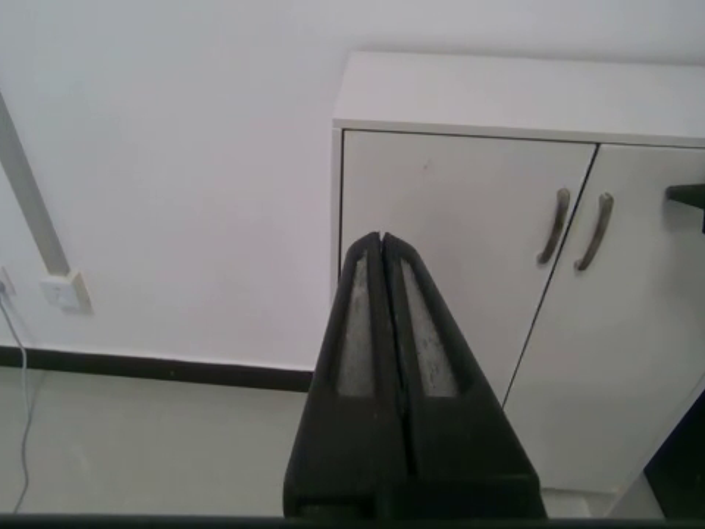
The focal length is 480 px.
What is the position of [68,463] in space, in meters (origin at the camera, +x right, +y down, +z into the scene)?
(-0.632, 0.442, 1.040)

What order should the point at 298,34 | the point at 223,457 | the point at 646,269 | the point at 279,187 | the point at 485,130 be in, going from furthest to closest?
the point at 223,457
the point at 279,187
the point at 298,34
the point at 646,269
the point at 485,130

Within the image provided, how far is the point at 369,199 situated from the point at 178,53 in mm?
443

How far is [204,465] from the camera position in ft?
3.45

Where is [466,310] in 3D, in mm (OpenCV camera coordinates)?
(151, 62, 645)

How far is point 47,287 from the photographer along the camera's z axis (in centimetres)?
102.3

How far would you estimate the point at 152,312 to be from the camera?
1087 millimetres

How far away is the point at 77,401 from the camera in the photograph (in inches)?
45.43

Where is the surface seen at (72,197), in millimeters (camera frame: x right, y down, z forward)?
(-543, -129, 916)

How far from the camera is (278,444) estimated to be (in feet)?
3.59

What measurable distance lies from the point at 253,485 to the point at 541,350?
0.69 m

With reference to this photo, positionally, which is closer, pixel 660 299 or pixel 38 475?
pixel 660 299

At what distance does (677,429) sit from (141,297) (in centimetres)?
114.1

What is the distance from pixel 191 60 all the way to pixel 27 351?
891mm

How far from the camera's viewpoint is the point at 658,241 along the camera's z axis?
0.57 meters

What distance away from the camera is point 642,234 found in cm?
56.6

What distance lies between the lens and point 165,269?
3.317 feet

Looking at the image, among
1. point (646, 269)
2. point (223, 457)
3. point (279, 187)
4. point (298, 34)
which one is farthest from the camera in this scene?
point (223, 457)

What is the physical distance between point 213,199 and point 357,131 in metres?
0.48

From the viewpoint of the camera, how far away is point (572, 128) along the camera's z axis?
19.75 inches

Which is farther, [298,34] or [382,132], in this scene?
[298,34]

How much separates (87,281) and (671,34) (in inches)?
45.79

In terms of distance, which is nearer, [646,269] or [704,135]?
[704,135]
